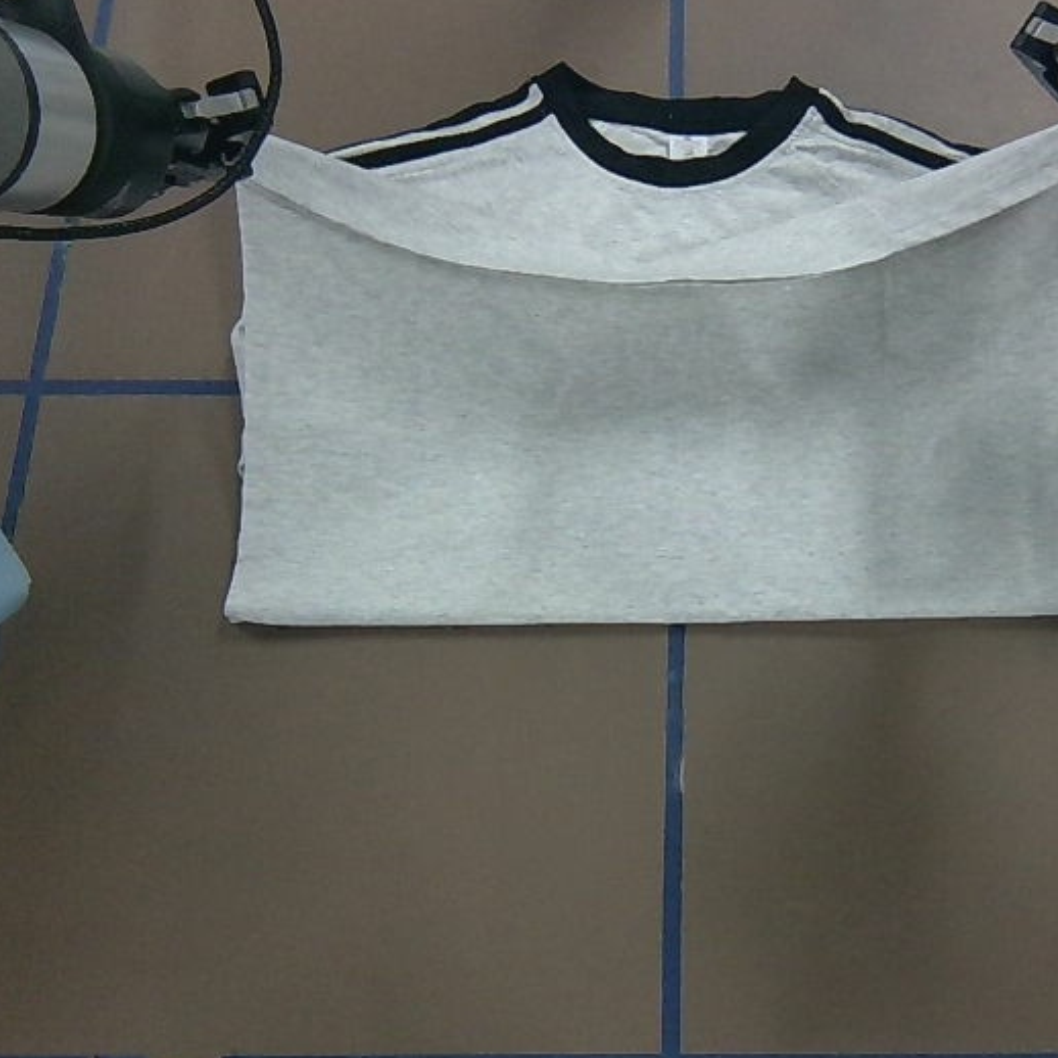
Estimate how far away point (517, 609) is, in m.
0.84
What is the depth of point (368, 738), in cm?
82.1
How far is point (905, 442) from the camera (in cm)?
87.6
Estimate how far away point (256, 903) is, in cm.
78.8
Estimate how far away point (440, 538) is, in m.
0.85
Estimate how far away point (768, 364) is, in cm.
88.5
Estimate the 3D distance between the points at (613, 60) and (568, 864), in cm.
54.9
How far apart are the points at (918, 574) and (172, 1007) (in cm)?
47.8
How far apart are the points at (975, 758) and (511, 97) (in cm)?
54.1
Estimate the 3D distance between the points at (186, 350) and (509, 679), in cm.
30.1
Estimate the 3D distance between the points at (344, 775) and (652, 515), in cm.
23.4
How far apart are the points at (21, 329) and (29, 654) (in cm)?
21.8
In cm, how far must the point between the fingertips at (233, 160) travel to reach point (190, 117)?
11.6
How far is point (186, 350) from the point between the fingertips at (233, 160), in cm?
16.8
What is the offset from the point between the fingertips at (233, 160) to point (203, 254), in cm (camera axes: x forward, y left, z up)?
15.9, 7.3, -1.7
